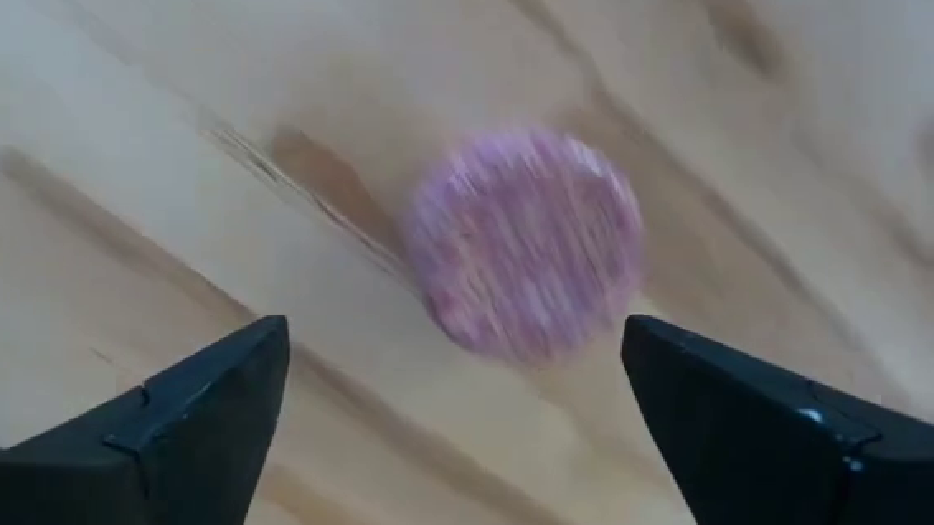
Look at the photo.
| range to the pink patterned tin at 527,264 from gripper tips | 3.5 centimetres |
